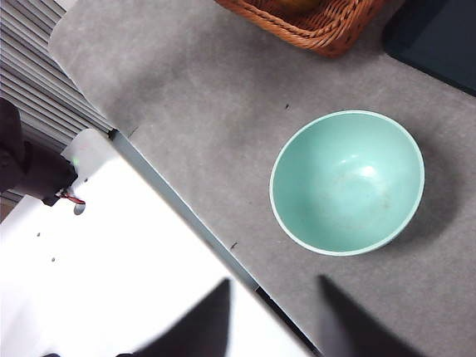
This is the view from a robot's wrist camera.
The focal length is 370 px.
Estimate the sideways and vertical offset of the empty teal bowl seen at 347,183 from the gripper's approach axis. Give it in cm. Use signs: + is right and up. (6.8, -3.9)
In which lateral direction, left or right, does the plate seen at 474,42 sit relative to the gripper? right
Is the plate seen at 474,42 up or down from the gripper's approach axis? up
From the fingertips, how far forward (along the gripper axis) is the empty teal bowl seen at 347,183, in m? 0.219
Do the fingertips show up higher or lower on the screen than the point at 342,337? higher
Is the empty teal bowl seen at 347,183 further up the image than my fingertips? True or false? true
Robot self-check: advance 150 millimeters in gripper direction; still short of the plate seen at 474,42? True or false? true
